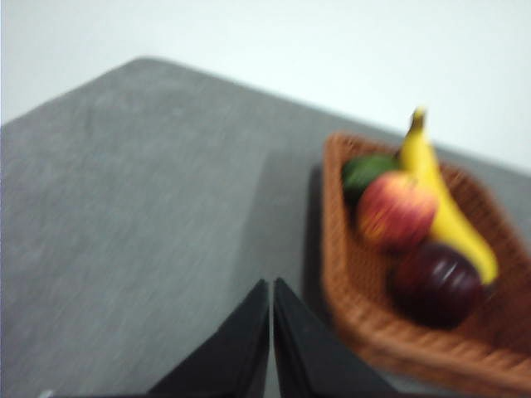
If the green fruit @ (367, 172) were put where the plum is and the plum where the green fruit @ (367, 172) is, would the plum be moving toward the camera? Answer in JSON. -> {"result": "no"}
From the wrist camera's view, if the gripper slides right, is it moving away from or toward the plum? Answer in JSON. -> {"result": "toward"}
